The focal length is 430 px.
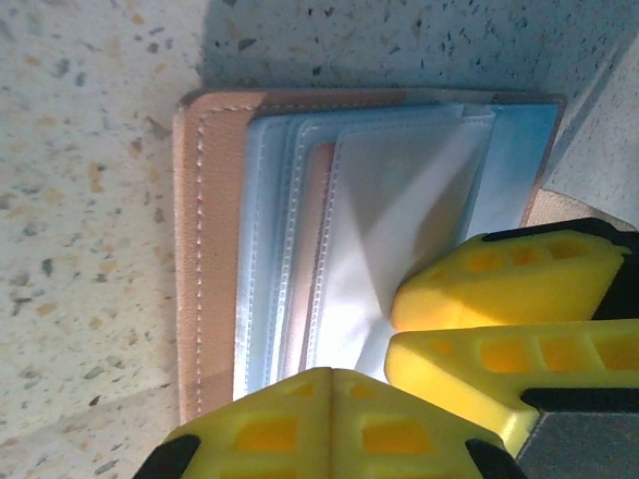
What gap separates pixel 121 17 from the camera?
2.39 inches

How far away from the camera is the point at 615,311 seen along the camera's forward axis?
0.390 ft

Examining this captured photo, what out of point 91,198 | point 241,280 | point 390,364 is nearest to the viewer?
point 91,198

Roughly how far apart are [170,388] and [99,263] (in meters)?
0.04

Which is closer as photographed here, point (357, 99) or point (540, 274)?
point (357, 99)

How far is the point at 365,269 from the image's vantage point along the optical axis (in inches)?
4.53

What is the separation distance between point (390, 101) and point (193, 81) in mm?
48

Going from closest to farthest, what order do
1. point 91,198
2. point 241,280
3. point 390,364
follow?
point 91,198 < point 241,280 < point 390,364

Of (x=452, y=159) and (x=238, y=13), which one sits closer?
(x=238, y=13)

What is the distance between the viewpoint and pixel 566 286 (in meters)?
0.12

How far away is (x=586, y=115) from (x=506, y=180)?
85 mm

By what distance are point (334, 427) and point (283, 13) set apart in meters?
0.07

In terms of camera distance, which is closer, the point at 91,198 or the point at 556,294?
the point at 91,198

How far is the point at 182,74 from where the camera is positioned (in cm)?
7.0

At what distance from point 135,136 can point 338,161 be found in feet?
0.13

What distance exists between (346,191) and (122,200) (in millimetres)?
47

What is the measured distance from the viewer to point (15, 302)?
0.07 m

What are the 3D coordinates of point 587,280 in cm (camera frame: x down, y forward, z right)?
(1.1, 11.5, 7.4)

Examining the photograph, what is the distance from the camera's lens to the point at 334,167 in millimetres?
92

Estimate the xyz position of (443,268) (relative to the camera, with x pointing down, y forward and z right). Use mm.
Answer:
(9, 130, 38)

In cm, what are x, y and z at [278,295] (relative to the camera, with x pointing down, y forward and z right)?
(1.3, 9.8, -0.9)

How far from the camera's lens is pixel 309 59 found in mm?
85

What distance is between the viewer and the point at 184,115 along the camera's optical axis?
0.07 metres
